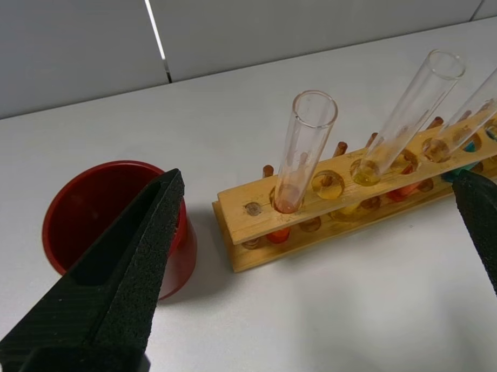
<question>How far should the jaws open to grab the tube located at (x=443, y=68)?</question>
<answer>1.8 cm</answer>
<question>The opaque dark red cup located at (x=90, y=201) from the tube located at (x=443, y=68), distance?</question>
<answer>22.6 cm</answer>
